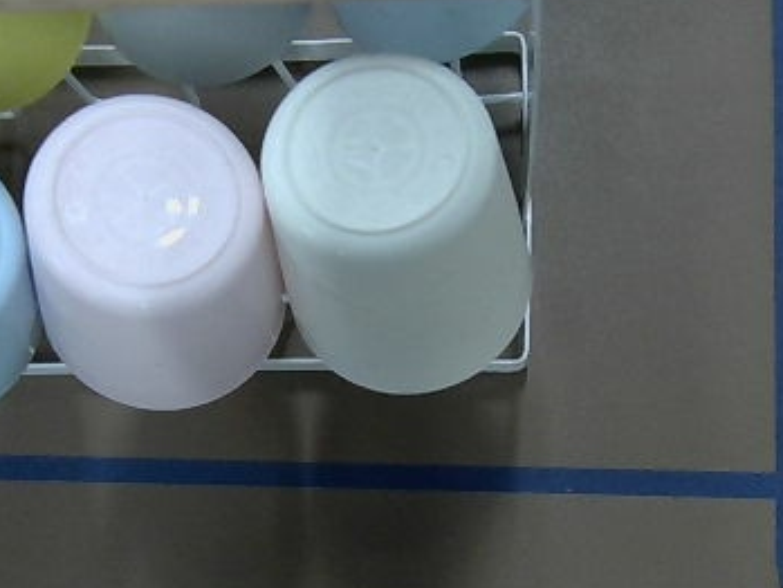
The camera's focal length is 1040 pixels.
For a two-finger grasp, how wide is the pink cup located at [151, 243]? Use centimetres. 5.7 cm
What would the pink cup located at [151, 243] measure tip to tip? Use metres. 0.089 m
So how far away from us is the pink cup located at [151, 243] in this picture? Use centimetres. 24.8 cm
